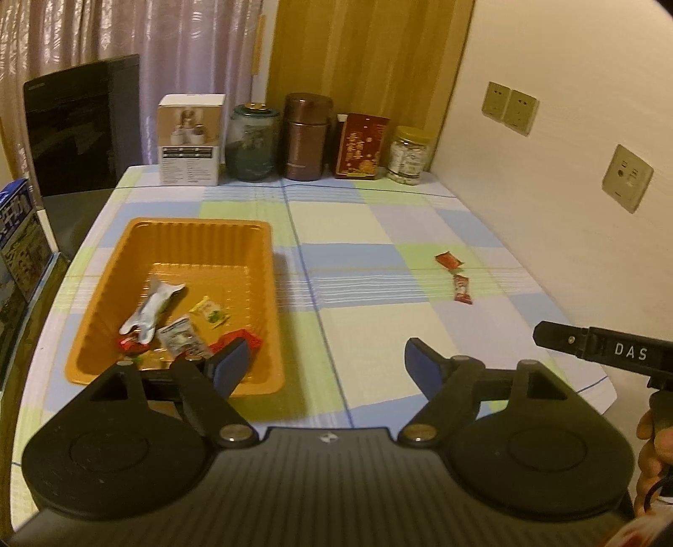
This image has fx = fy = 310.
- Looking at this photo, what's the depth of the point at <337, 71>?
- 65.8 centimetres
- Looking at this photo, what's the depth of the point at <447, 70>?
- 70.3 centimetres
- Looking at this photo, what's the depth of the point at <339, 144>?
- 69.6 centimetres
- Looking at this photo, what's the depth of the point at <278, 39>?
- 57.3 centimetres
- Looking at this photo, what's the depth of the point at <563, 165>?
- 46.5 centimetres
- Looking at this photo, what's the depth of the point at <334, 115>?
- 73.2 centimetres
